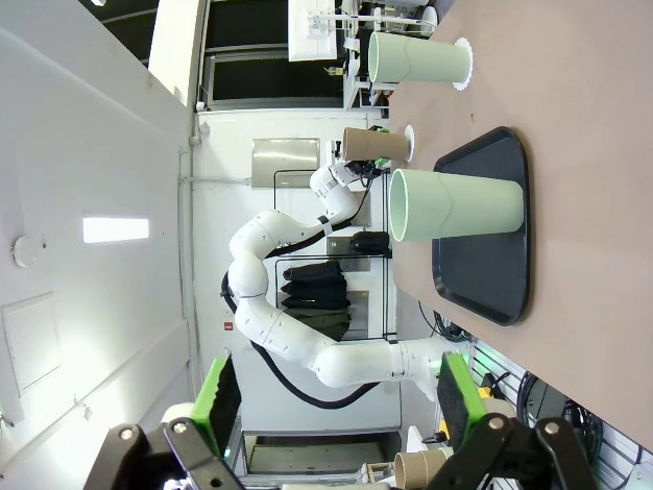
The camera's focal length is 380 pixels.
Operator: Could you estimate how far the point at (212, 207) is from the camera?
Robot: 4534 mm
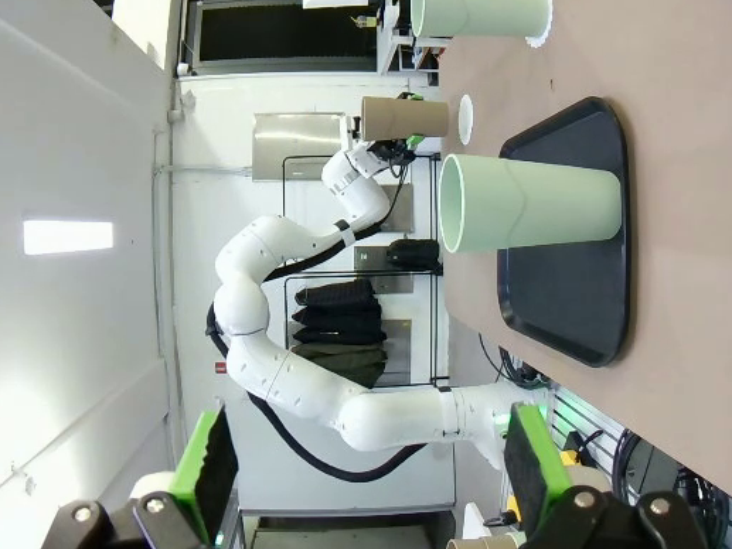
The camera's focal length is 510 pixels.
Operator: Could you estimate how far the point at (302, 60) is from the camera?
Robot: 4412 mm
